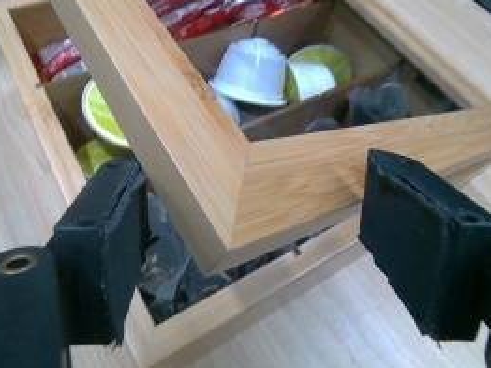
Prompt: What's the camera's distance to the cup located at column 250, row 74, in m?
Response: 0.247 m

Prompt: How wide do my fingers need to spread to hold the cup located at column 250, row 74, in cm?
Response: 4.1 cm

